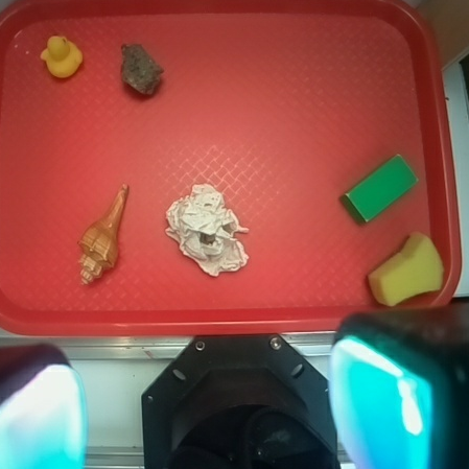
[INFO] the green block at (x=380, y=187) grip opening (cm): 3
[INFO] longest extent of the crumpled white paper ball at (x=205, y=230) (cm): 7
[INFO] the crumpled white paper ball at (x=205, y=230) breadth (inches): 2
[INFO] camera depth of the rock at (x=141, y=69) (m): 0.28
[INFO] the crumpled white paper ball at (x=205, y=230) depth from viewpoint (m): 0.28
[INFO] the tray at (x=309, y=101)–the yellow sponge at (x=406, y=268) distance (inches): 6
